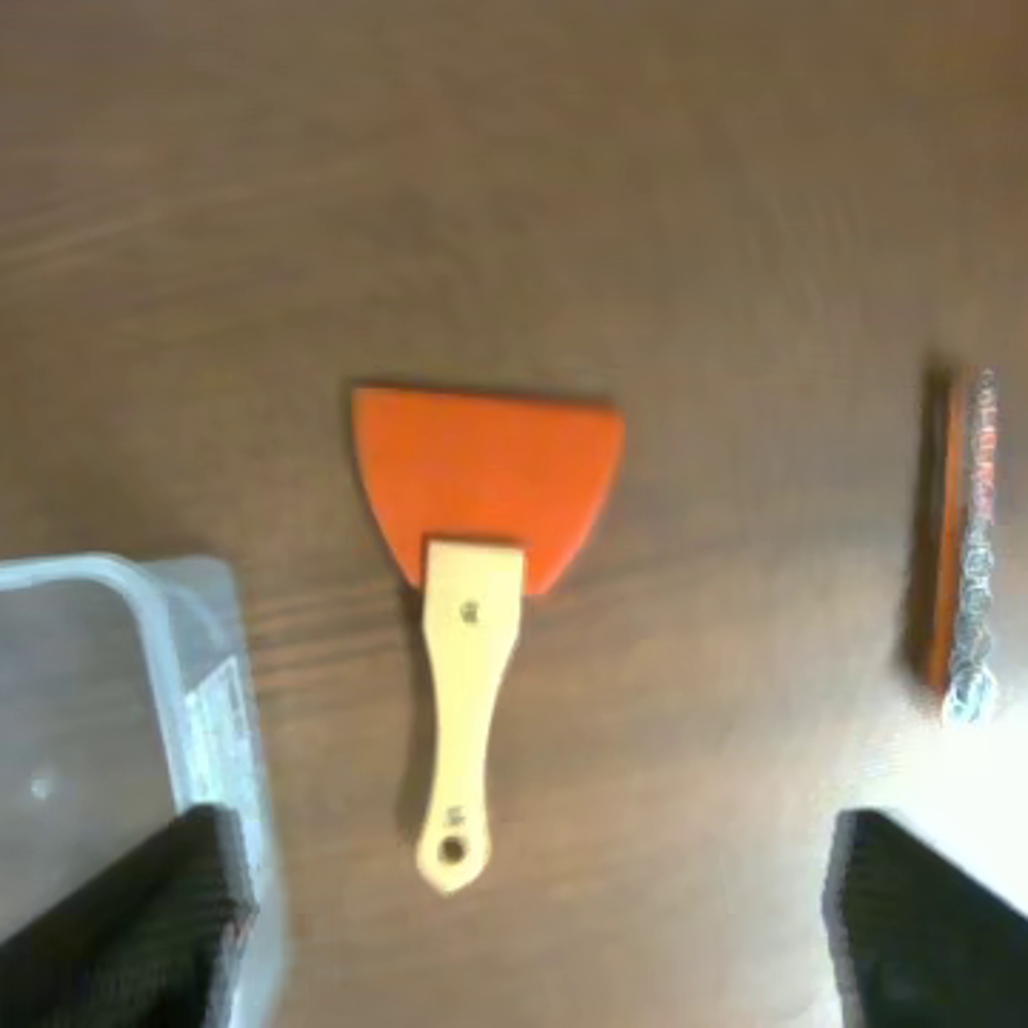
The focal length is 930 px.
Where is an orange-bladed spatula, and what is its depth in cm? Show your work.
Position in the image: (486, 466)
Edges: (447, 892), (490, 397)
Apparent size = √((490 − 447)² + (892 − 397)²) = 497 px
Actual size ≈ 18.9 cm
Distance from the camera = focal length × actual size / apparent size = 930 × 18.9 / 497 = 35.4 cm
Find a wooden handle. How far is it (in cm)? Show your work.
Position in the image: (472, 572)
Edges: (459, 890), (476, 548)
Apparent size = √((476 − 459)² + (890 − 548)²) = 342 px
Actual size ≈ 13.2 cm
Distance from the camera = focal length × actual size / apparent size = 930 × 13.2 / 342 = 35.9 cm
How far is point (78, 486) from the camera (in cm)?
34.7
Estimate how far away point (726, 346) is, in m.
0.341
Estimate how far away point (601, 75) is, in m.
0.335
